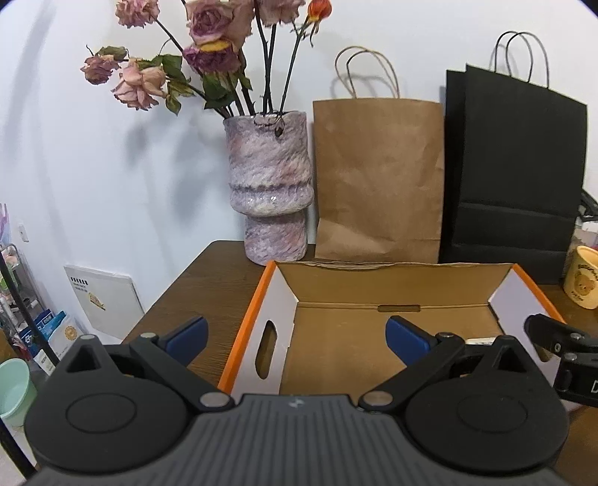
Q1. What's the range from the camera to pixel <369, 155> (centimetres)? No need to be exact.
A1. Its depth is about 39 cm.

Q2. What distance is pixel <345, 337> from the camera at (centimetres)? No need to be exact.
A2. Roughly 31 cm from the viewpoint.

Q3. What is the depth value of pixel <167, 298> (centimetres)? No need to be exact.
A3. It's roughly 38 cm from the lens.

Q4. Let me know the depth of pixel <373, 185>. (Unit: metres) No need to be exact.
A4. Maybe 0.40 m.

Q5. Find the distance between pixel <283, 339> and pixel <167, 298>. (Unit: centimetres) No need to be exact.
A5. About 21 cm, straight-line.

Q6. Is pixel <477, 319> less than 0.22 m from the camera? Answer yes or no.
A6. No.

